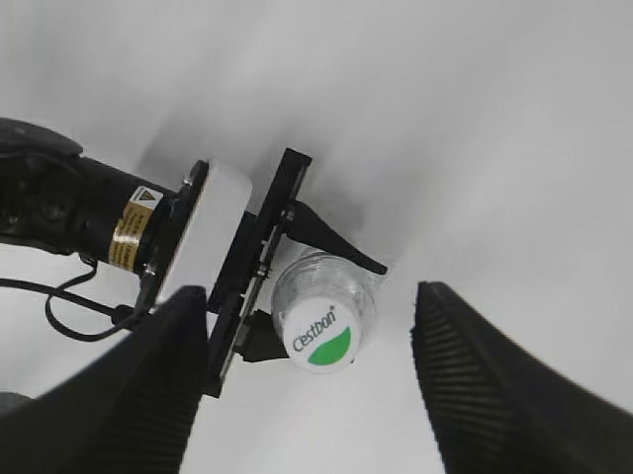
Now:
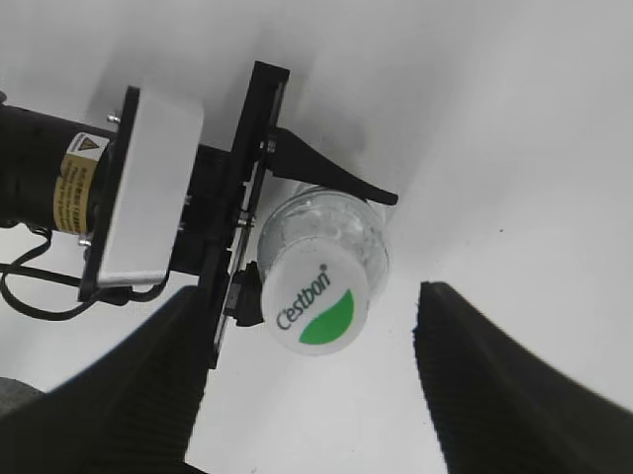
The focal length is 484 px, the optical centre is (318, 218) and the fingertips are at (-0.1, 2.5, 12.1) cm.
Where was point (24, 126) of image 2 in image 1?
[97, 176]
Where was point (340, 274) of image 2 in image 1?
[343, 314]
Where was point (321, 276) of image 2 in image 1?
[330, 314]
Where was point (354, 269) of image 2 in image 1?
[353, 313]
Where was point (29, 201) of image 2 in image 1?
[93, 237]
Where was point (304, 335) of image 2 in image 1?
[312, 357]
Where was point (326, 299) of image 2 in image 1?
[331, 331]
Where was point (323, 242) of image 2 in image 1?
[331, 292]
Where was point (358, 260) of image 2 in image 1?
[356, 308]
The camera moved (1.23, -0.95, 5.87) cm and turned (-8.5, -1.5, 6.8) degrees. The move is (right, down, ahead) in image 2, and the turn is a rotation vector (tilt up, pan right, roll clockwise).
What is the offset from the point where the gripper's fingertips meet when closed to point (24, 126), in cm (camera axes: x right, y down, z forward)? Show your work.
Match in image 1: (97, 176)
Lens distortion: small
Corrected for the turn = (97, 176) rotated by (8.5, 1.5, -6.8) degrees = (100, 130)
Parallax in x = 100 - 24 = 76 px
Pixels from centre = 100 - 318 = -218 px
Depth = (focal length · move right - pixels from centre · move ahead) / parallax = (484 · 1.23 - (-218) · 5.87) / 76 = (595.32 - (-1279.66)) / 76 = 1874.98 / 76 = 24.7 cm
Right of the camera = (x - centre x) · depth / focal length = (24 - 318) · 24.7 / 484 = -15.0 cm
Down from the camera = (y - centre y) · depth / focal length = (126 - 218) · 24.7 / 484 = -4.7 cm
From the fingertips = (right, down, depth) - fingertips = (-15.0, -4.7, 24.7) - (-0.1, 2.5, 12.1) = (-14.9, -7.2, 12.6) cm
Between the fingers? no
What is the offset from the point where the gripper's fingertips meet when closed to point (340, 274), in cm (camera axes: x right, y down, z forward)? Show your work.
Match in image 1: (343, 314)
Lens distortion: small
Corrected for the turn = (343, 314) rotated by (8.5, 1.5, -6.8) degrees = (362, 237)
Parallax in y = 237 - 274 = -37 px
Pixels from centre = 237 - 218 = 19 px
Depth = (focal length · move down - pixels from centre · move ahead) / parallax = (484 · (-0.95) - 19 · 5.87) / (-37) = (-459.8 - 111.53) / (-37) = -571.33 / (-37) = 15.4 cm
Right of the camera = (x - centre x) · depth / focal length = (340 - 318) · 15.4 / 484 = 0.7 cm
Down from the camera = (y - centre y) · depth / focal length = (274 - 218) · 15.4 / 484 = 1.8 cm
From the fingertips = (right, down, depth) - fingertips = (0.7, 1.8, 15.4) - (-0.1, 2.5, 12.1) = (0.8, -0.7, 3.3) cm
Between the fingers? no
